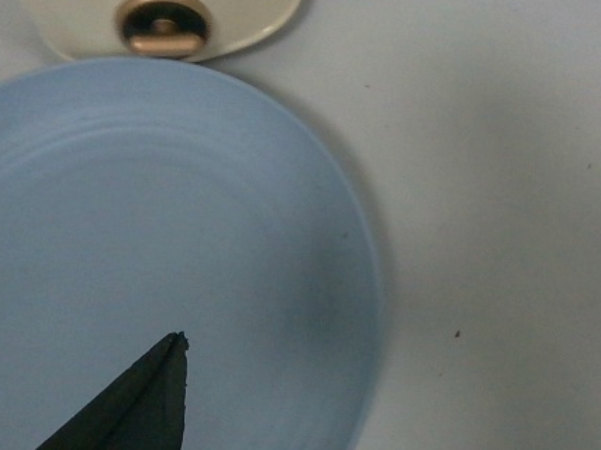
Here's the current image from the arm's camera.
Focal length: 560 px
Operator: How far away does point [89, 69] sit from the point where this was shot?
(a) 250mm (b) 116mm (c) 54mm
Robot: (a)
Operator: Estimate the camera's range to point [565, 83].
(a) 263mm (b) 124mm (c) 181mm (d) 85mm
Robot: (a)
Operator: What's the range from the camera to point [565, 307]?
(a) 227mm (b) 133mm (c) 389mm (d) 665mm
Robot: (a)
Operator: Compute the depth difference, point [97, 101] minus point [348, 343].
(a) 5mm (b) 21mm (c) 44mm (d) 10mm
Robot: (c)
